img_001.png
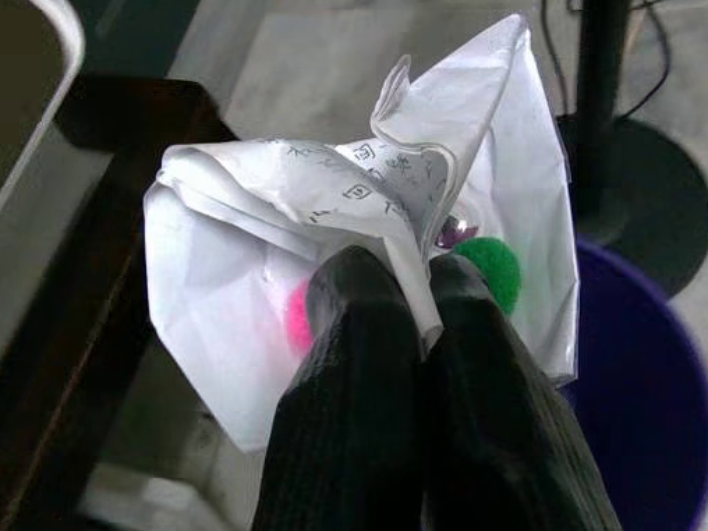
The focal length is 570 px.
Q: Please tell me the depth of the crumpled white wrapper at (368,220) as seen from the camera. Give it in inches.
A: 3.8
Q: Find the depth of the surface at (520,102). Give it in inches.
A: 5.1
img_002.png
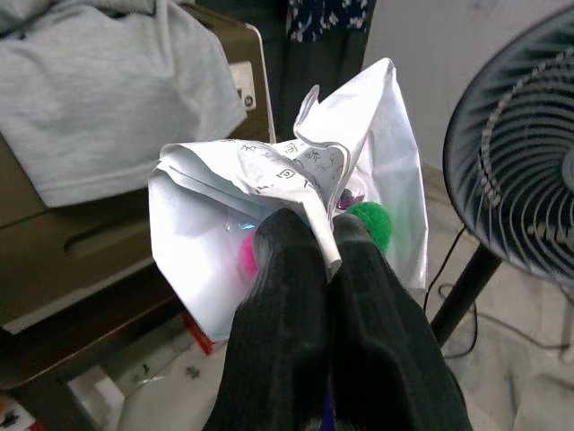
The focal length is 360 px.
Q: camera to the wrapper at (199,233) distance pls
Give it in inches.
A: 4.7
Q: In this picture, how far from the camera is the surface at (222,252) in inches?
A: 4.8
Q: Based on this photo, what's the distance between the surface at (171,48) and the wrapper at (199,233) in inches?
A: 9.2
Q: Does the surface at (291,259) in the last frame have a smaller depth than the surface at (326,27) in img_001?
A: Yes.
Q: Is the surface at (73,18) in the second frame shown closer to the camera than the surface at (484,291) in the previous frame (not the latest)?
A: No.
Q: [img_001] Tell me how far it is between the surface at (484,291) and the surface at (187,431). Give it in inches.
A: 31.2
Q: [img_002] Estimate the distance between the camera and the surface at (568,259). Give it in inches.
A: 13.9
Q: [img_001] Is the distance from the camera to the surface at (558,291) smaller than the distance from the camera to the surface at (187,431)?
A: Yes.
